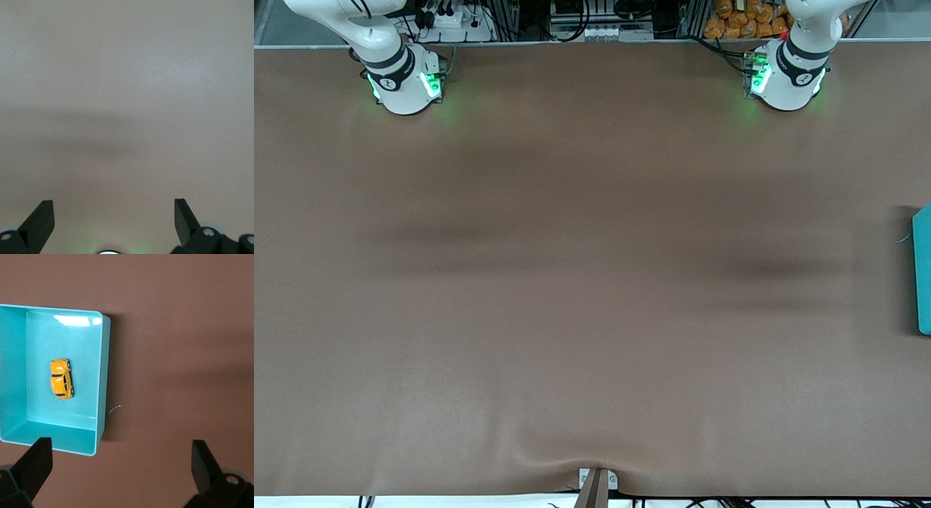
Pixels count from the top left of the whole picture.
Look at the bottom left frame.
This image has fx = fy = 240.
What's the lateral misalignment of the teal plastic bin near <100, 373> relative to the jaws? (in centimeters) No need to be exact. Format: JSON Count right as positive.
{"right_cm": -7}
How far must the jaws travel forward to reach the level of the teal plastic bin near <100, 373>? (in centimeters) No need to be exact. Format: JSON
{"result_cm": 36}
